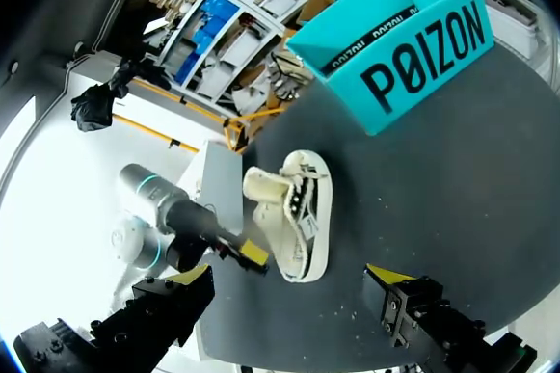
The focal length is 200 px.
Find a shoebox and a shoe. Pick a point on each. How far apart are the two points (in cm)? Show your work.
Shoebox: at (404, 50), depth ≈ 20.2 cm
Shoe: at (306, 215), depth ≈ 34.1 cm
Difference across the image ≈ 28.0 cm
Depth difference = 34.1 − 20.2 = 13.9 cm
Total distance = √(difference across the image² + depth difference²) = √(28.0² + 13.9²) = 31.3 cm
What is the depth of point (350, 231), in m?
0.330
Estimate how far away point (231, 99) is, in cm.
250.6
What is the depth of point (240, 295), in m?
0.489
